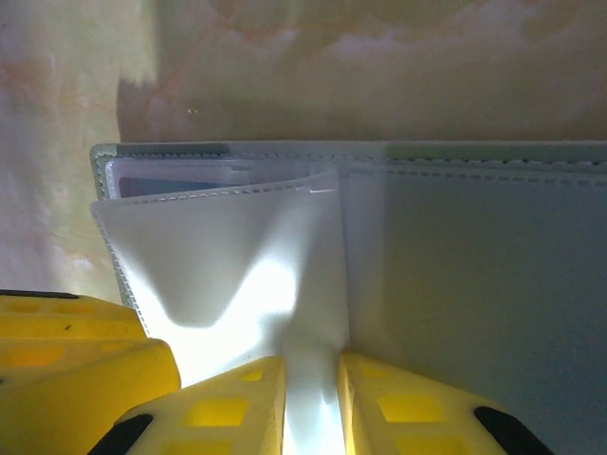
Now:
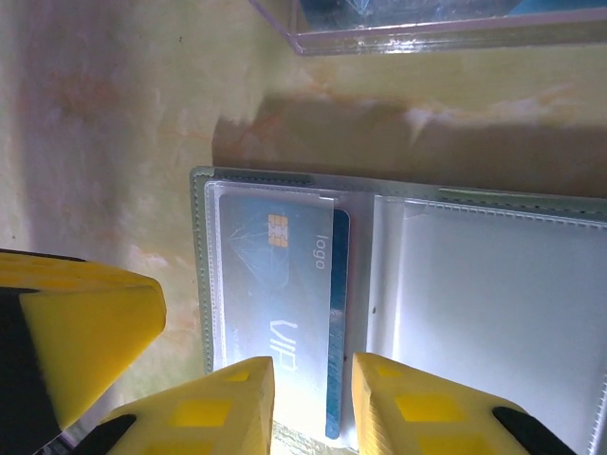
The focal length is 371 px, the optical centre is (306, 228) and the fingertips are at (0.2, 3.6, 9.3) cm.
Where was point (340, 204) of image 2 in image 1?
[263, 177]
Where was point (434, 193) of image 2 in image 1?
[381, 153]
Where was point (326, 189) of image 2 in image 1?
[246, 159]
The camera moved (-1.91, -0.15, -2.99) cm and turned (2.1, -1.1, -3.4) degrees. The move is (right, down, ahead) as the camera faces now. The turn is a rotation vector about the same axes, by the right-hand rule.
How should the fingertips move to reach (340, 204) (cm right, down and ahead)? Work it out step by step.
Match in image 1: (263, 177)
Lens distortion: small
With the camera's turn undone = (263, 177) rotated by (-2.1, 1.1, 3.4) degrees = (273, 189)
Parallax in x = 273 − 340 = -67 px
Pixels from centre = 273 − 306 = -33 px
Depth = (focal length × move right − pixels from centre × move ahead) / parallax = (371 × (-1.91) − (-33) × (-2.99)) / (-67) = (-708.61 − 98.67) / (-67) = -807.28 / (-67) = 12.0 cm
Right of the camera = (x − centre x) × depth / focal length = (340 − 306) × 12.0 / 371 = 1.1 cm
Down from the camera = (y − centre y) × depth / focal length = (204 − 228) × 12.0 / 371 = -0.8 cm
Offset = (right, down, depth) − fingertips = (1.1, -0.8, 12.0) − (0.2, 3.6, 9.3) = (0.9, -4.4, 2.7) cm
Would closing now pinch that exact spot? no
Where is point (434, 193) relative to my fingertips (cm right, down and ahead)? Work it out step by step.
Match in image 1: (381, 153)
Lens distortion: small
With the camera's turn undone = (381, 153) rotated by (-2.1, 1.1, 3.4) degrees = (392, 172)
Parallax in x = 392 − 434 = -42 px
Pixels from centre = 392 − 306 = 86 px
Depth = (focal length × move right − pixels from centre × move ahead) / parallax = (371 × (-1.91) − 86 × (-2.99)) / (-42) = (-708.61 − (-257.14)) / (-42) = -451.47 / (-42) = 10.7 cm
Right of the camera = (x − centre x) × depth / focal length = (434 − 306) × 10.7 / 371 = 3.7 cm
Down from the camera = (y − centre y) × depth / focal length = (193 − 228) × 10.7 / 371 = -1.0 cm
Offset = (right, down, depth) − fingertips = (3.7, -1.0, 10.7) − (0.2, 3.6, 9.3) = (3.5, -4.6, 1.4) cm
Would closing now pinch that exact spot? no
